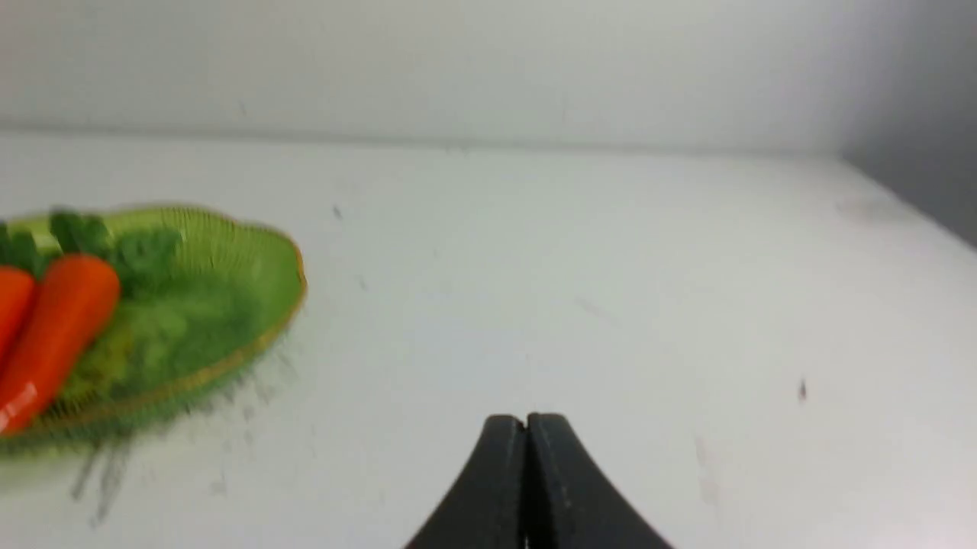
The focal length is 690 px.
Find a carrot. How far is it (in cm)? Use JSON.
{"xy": [56, 329], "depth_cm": 37.7}
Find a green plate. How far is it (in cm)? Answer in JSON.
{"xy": [251, 252], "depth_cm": 46.7}
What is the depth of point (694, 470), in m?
0.343
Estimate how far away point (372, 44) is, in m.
0.720
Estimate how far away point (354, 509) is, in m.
0.310
